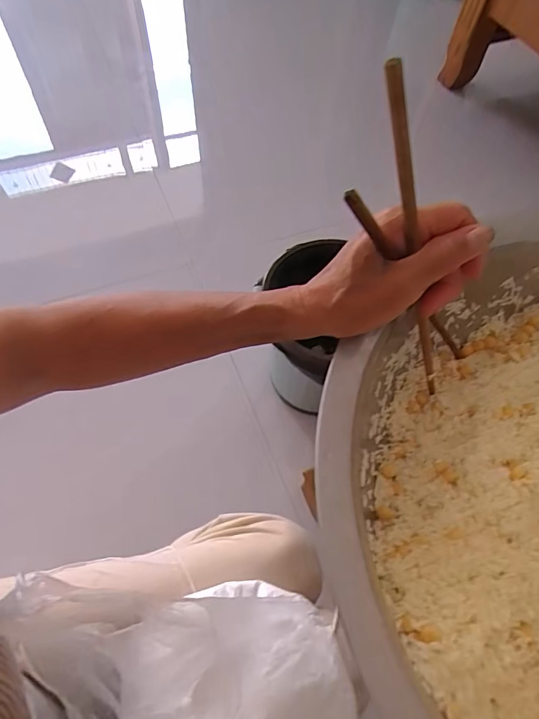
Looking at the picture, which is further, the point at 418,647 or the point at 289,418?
the point at 289,418

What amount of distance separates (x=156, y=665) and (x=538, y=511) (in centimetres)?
28.7

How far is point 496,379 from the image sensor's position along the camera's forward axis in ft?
1.115

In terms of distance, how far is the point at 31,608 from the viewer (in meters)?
0.204

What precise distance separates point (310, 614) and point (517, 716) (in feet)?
0.485

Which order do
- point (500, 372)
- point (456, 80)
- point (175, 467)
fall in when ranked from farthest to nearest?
point (456, 80), point (175, 467), point (500, 372)

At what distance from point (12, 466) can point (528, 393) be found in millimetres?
786

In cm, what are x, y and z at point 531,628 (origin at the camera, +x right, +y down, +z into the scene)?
(15.0, 15.4, 25.4)

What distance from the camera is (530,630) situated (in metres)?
0.254

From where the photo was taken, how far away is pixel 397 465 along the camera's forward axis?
0.325 m

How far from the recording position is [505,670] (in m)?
0.240

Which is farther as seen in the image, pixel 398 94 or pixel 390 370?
pixel 390 370

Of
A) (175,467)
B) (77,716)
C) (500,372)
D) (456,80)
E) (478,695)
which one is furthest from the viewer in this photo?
(456,80)

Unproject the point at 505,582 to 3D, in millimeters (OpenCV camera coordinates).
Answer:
(137, 129, 257)

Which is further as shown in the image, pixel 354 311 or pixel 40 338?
pixel 40 338

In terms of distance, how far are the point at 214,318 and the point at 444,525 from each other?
0.194 m

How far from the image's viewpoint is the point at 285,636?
329 millimetres

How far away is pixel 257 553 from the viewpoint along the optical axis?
1.263 ft

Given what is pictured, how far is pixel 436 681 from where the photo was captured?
0.226 m

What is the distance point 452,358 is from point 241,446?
0.543 meters

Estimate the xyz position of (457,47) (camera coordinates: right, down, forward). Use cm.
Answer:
(54.0, -89.6, 127.2)

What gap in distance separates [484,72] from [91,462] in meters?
1.592

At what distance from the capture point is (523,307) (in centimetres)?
37.7
